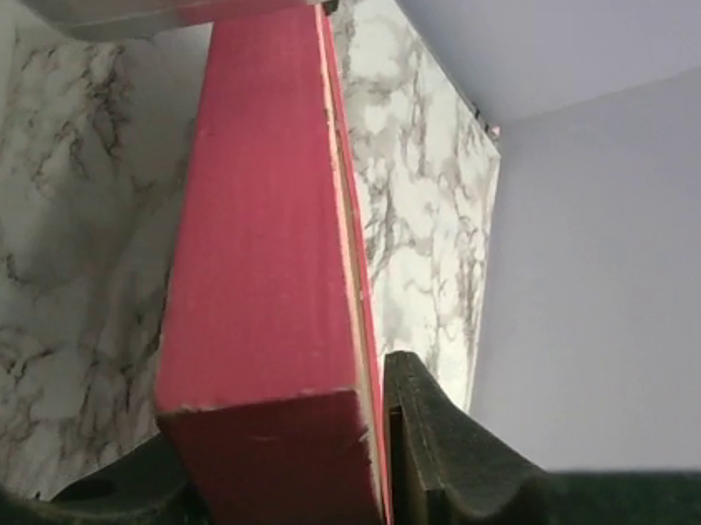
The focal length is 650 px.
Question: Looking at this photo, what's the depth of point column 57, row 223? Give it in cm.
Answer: 38.5 centimetres

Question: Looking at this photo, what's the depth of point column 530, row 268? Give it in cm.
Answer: 80.0 centimetres

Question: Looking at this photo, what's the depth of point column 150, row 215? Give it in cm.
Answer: 43.8 centimetres

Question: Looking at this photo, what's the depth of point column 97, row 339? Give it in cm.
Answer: 39.3 centimetres

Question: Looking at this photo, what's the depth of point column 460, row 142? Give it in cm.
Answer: 82.1 centimetres

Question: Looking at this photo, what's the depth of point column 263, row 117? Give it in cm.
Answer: 10.1 centimetres

